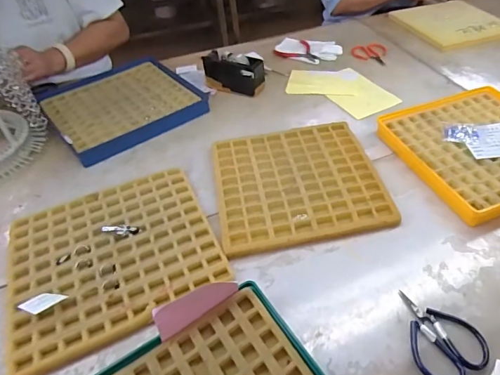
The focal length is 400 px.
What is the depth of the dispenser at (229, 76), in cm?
88.8
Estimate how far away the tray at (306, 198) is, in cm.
65.5
